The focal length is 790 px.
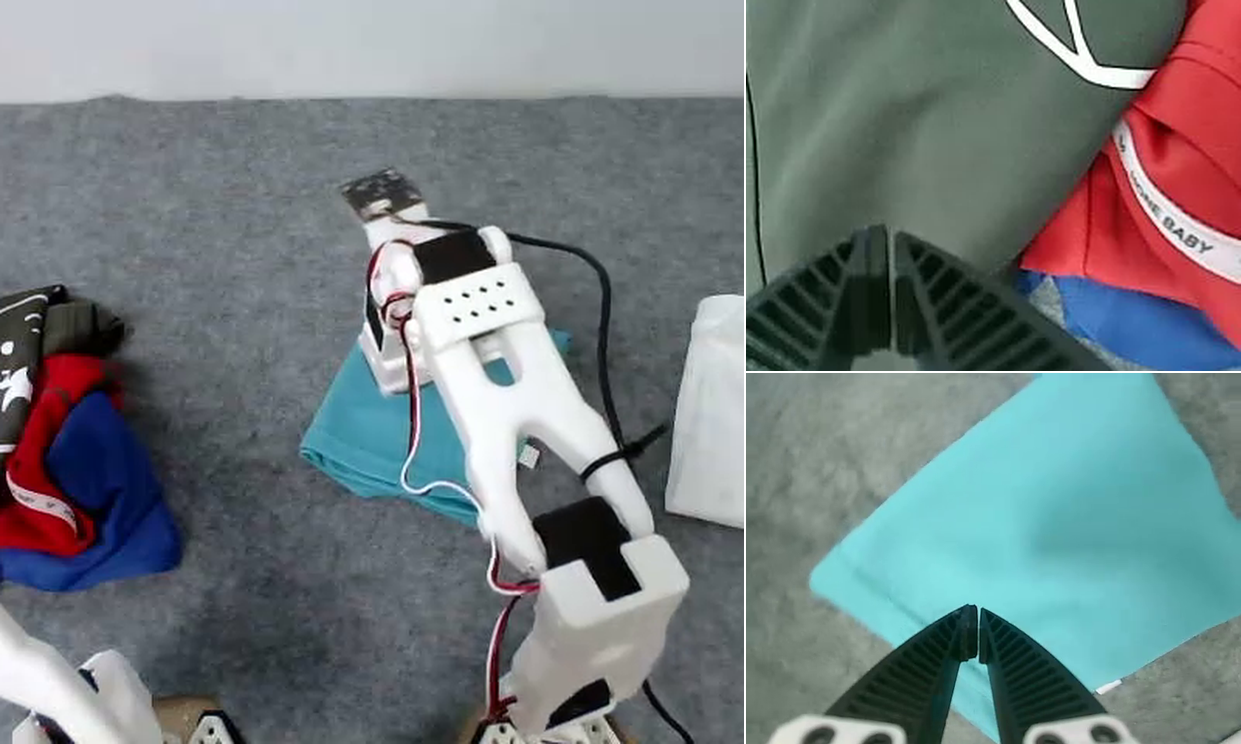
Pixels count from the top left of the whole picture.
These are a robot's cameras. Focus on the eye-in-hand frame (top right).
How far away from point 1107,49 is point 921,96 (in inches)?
2.28

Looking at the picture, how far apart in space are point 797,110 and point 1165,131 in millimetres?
117

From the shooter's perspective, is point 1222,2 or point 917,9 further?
point 917,9

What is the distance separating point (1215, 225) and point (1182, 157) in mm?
17

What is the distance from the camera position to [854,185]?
241mm

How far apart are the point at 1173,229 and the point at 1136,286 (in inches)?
1.61

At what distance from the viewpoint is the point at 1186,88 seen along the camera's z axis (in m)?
0.19

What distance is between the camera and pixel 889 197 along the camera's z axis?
239mm

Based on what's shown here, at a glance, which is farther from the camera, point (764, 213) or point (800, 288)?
point (764, 213)

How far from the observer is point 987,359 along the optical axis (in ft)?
0.33

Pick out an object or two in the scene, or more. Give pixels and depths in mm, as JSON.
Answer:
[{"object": "dark olive shirt", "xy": [935, 45], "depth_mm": 228}]

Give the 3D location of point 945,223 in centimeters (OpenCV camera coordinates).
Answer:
(-1.4, 1.1, 22.8)

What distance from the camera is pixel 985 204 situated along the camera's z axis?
0.22 m

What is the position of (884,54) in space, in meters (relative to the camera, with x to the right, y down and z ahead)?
(-0.033, -0.040, 0.235)

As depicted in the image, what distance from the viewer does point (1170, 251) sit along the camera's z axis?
0.20 m

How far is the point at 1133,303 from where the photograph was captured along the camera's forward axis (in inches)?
9.20

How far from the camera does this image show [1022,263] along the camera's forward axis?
0.802 feet

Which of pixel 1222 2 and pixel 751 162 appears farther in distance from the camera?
pixel 751 162
